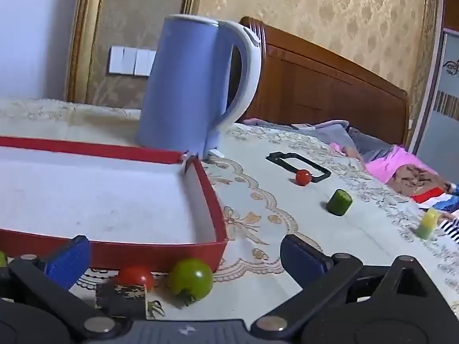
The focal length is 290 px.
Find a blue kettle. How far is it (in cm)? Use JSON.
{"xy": [184, 116], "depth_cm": 43.6}
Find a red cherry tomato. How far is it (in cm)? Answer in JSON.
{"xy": [131, 275], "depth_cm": 19.3}
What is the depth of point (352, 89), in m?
1.43
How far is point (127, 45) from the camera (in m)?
0.89
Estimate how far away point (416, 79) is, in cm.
192.6
